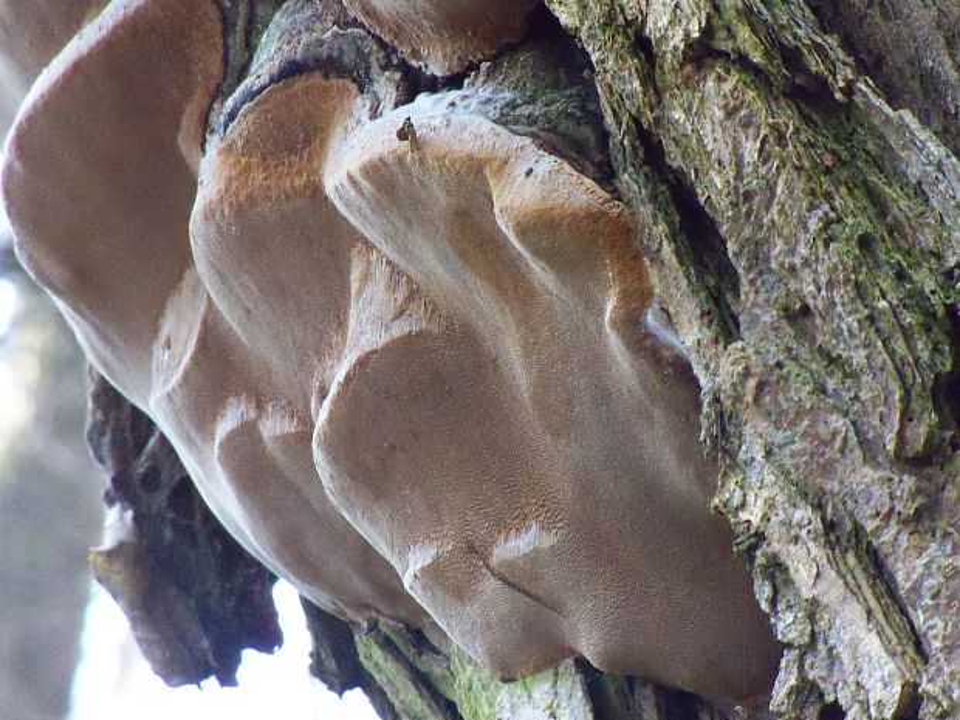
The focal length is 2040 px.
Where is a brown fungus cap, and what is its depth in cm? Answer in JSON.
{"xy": [528, 418], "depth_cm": 41.9}
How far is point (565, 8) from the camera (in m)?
0.400
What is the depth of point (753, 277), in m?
0.376
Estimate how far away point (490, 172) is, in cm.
39.4
